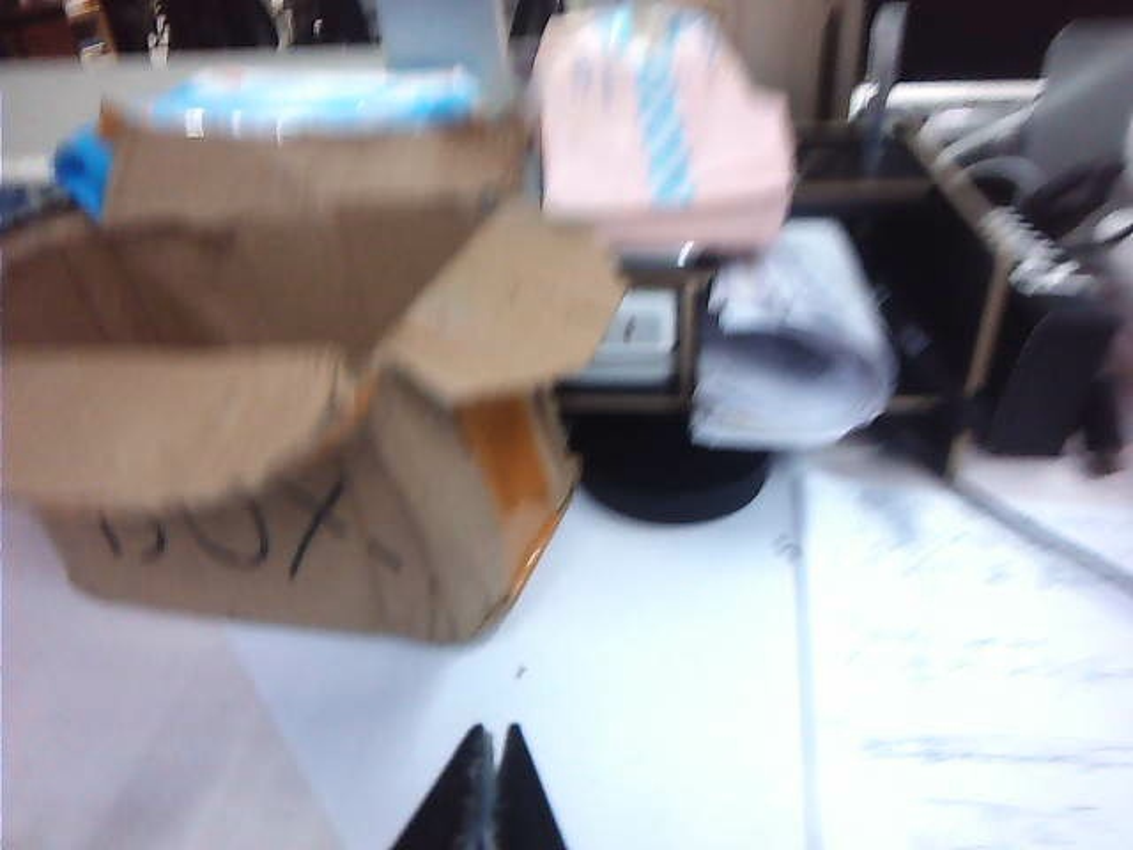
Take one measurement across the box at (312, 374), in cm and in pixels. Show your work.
Real span ≈ 20.4 cm
Edge pixels: (310, 142), (315, 624)
Span in pixels = sqrt((315 - 310)^2 + (624 - 142)^2) = 482 px
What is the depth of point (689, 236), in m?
0.344
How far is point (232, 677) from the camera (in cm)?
31.4
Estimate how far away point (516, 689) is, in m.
0.302
